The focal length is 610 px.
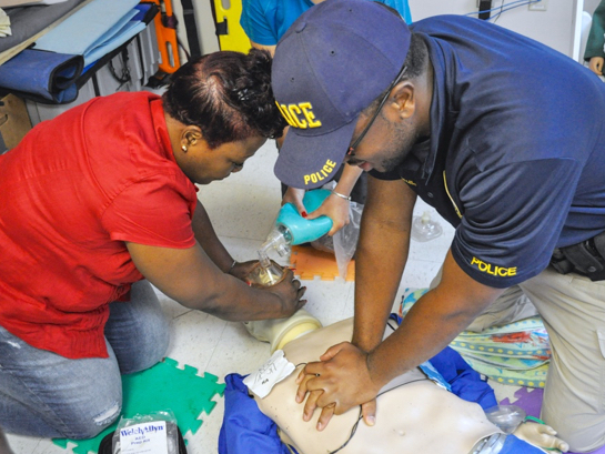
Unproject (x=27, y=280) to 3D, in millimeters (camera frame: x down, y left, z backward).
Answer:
(133, 689, -1515)

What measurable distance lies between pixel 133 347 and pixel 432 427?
101cm

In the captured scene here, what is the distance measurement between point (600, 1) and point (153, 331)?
9.60ft

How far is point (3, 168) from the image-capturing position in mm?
1465

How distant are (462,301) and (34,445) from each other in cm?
139

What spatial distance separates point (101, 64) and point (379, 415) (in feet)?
7.69

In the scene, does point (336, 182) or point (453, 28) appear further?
point (336, 182)

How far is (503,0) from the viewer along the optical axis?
3249 millimetres

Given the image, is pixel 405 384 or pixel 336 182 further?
pixel 336 182

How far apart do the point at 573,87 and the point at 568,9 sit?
247 cm

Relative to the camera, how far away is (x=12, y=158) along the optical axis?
1.46 m

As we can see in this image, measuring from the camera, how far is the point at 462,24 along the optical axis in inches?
46.4

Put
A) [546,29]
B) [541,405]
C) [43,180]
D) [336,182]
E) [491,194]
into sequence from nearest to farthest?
[491,194] → [43,180] → [541,405] → [336,182] → [546,29]

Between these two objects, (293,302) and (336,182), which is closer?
(293,302)

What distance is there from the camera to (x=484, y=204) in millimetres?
1048

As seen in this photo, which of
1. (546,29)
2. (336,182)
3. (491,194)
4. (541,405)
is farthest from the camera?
(546,29)

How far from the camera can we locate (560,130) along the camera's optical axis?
1.01 m

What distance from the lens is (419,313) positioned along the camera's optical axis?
1.32 meters

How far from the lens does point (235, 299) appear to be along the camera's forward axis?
65.5 inches

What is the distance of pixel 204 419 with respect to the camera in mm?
1901

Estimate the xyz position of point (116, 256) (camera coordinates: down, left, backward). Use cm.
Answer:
(7, 46, -148)

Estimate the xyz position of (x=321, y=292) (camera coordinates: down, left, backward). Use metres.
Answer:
(0.25, -0.07, -2.30)

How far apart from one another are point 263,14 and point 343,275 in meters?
1.01
